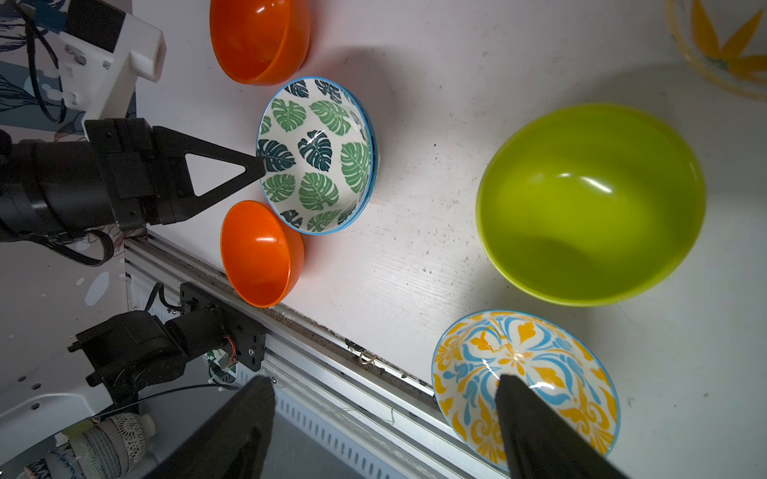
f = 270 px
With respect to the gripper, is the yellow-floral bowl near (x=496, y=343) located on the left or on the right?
right
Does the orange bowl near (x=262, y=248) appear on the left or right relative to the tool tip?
left
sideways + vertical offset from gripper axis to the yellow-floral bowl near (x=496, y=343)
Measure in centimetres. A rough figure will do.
right: 10 centimetres, down: 10 centimetres
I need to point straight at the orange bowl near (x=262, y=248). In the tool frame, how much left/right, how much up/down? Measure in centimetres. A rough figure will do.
left: 15 centimetres, down: 7 centimetres
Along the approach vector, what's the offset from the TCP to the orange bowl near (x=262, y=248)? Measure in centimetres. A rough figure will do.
22 centimetres
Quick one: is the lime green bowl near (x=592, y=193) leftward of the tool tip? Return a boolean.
false
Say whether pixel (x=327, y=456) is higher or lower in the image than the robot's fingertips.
lower
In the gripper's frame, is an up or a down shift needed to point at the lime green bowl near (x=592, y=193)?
up
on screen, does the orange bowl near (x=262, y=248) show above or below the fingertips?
above
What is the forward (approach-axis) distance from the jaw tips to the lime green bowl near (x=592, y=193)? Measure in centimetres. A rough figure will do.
12 centimetres
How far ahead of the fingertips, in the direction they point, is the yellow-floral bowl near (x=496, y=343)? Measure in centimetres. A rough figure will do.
11 centimetres
